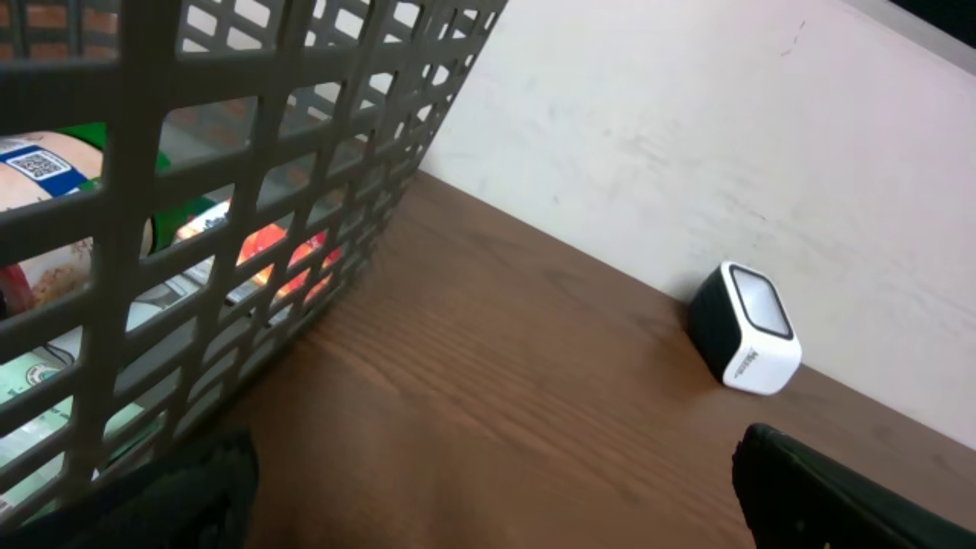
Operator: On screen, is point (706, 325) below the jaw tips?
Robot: No.
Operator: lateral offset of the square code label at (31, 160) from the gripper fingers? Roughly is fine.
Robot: Left: 18 cm.
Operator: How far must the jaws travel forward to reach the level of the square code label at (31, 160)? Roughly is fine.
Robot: 12 cm.
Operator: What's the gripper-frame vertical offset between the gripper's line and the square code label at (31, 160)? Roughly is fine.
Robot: Up: 3 cm.
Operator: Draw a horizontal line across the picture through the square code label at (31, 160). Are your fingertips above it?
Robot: No.
